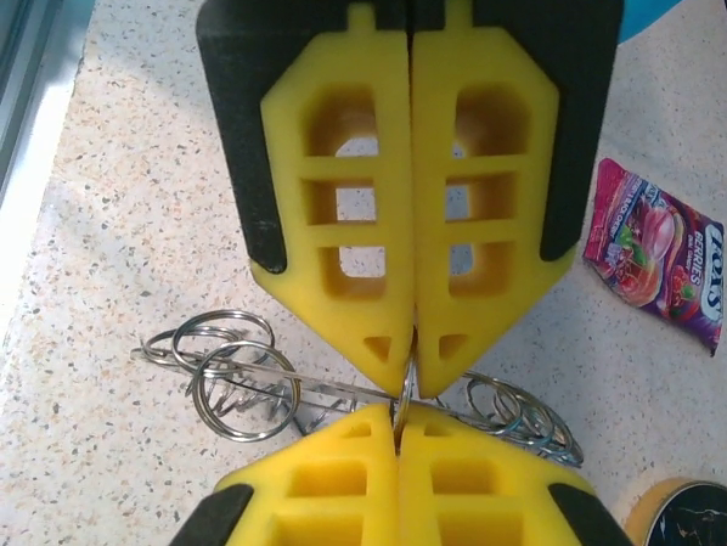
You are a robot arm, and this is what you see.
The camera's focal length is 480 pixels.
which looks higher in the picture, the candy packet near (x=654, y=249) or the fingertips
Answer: In the picture, the candy packet near (x=654, y=249) appears higher than the fingertips.
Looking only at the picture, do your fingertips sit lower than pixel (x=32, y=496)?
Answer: No.
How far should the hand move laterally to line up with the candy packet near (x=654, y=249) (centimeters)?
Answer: 23 centimeters right to line up with the candy packet near (x=654, y=249).
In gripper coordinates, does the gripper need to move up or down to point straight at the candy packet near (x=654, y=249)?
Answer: For pointing at the candy packet near (x=654, y=249), the required vertical shift in gripper coordinates is down.
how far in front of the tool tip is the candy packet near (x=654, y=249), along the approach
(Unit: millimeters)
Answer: Around 308 millimeters to go.
